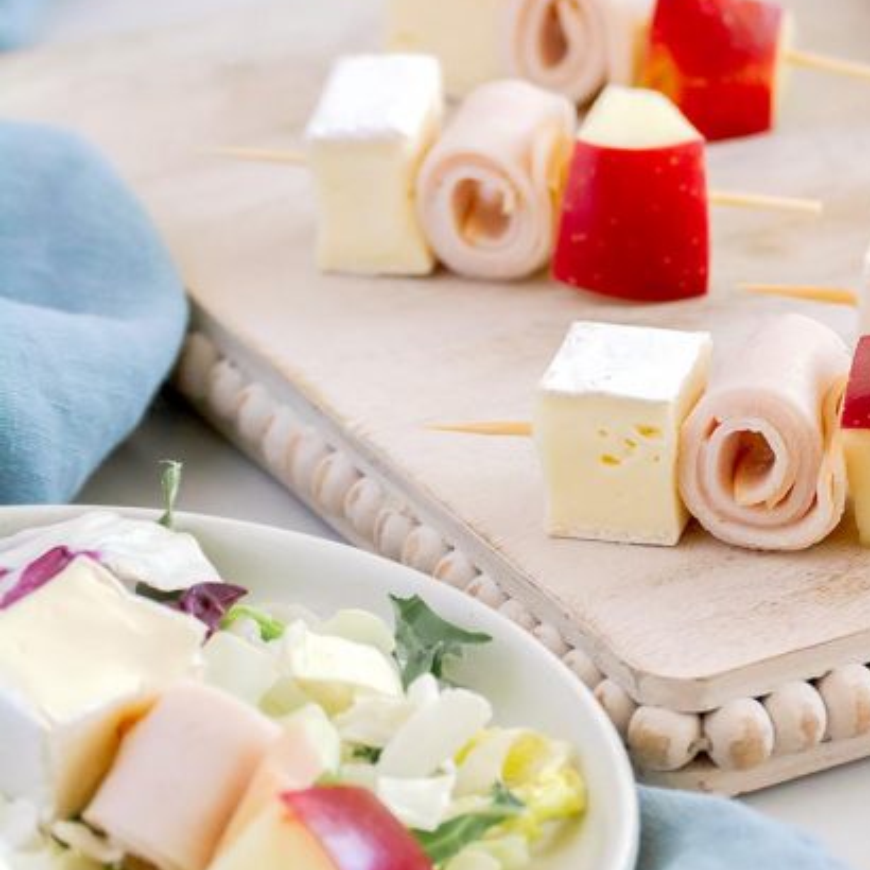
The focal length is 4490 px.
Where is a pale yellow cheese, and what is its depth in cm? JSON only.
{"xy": [374, 162], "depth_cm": 77.4}
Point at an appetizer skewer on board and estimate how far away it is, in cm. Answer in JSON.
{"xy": [769, 433], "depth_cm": 68.4}
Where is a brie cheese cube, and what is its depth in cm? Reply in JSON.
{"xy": [618, 429], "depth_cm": 68.7}
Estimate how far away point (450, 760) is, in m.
0.64
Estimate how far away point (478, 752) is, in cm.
63.9
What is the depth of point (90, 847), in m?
0.62
